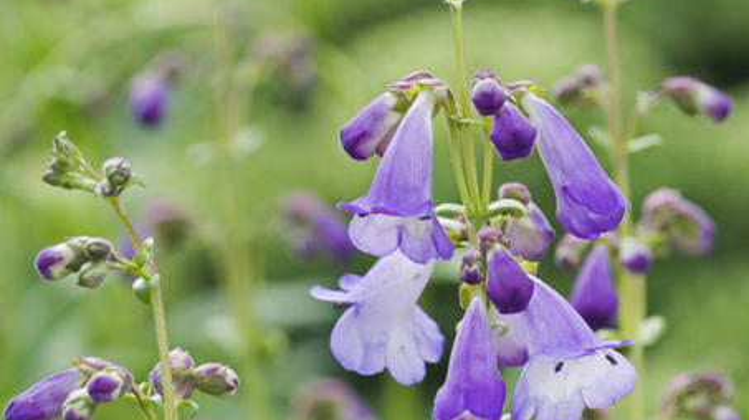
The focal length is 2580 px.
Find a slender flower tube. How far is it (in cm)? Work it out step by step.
Location: (402, 195)
Edges: (386, 255), (422, 91)
Size in the image = √((422 − 386)² + (255 − 91)²) = 168 px
True size ≈ 2.9 cm
Depth = focal length × true size / size in the image = 2580 × 2.9 / 168 = 44.5 cm
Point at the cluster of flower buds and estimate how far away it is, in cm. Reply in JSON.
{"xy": [708, 414], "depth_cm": 58.6}
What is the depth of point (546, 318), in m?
0.453
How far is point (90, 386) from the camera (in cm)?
46.3
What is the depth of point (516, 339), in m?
0.465
